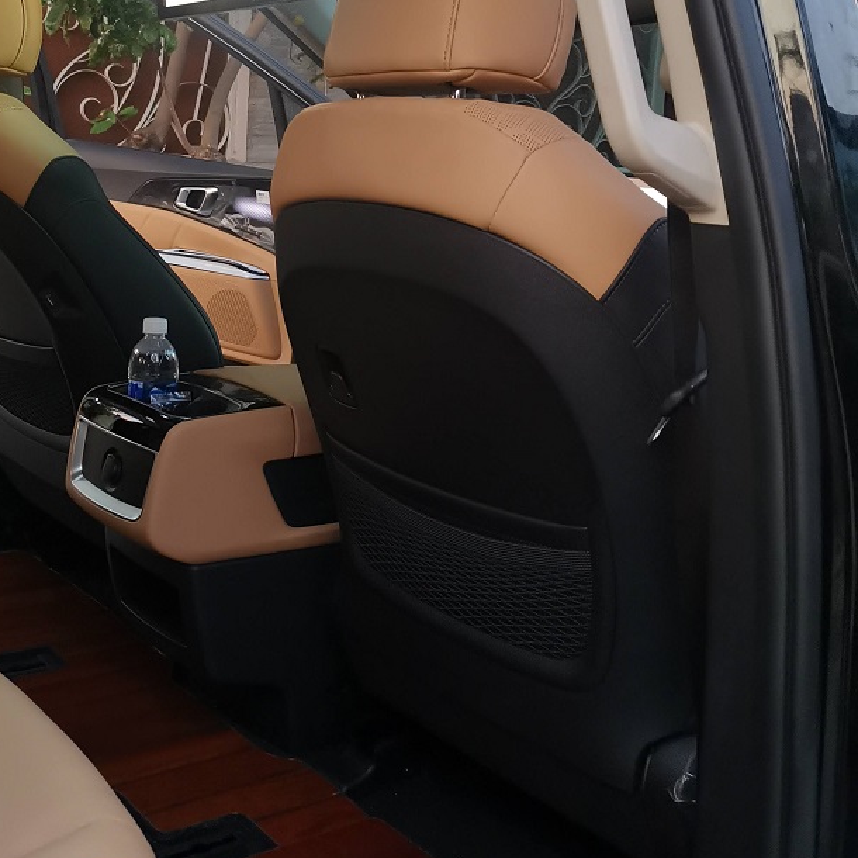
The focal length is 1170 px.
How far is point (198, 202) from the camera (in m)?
2.782
